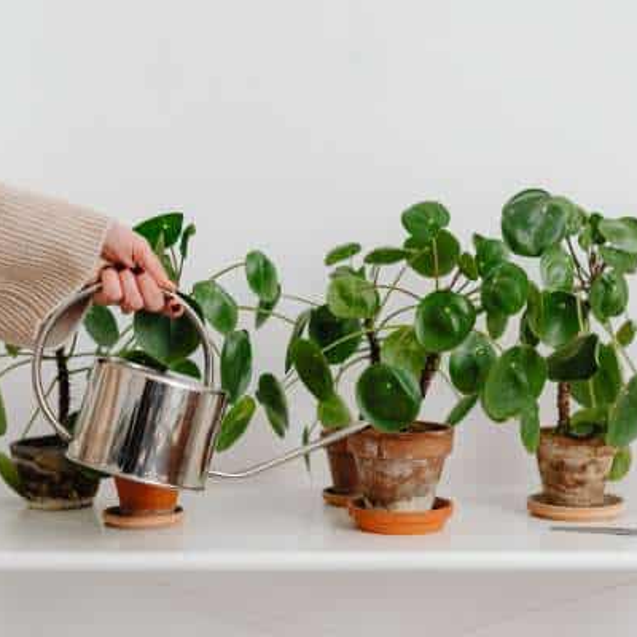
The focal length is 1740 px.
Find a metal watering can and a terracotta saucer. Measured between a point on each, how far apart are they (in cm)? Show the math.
Metal watering can: pixel (150, 418), depth ≈ 169.8 cm
Terracotta saucer: pixel (400, 518), depth ≈ 193.2 cm
Gap across the image ≈ 27.9 cm
Depth gap = 193.2 − 169.8 = 23.4 cm
Total distance = √(gap across the image² + depth gap²) = √(27.9² + 23.4²) = 36.4 cm
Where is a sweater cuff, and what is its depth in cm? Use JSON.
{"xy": [31, 265], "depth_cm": 173.8}
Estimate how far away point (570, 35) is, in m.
2.298
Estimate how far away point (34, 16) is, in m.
2.239
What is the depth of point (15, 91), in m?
2.240
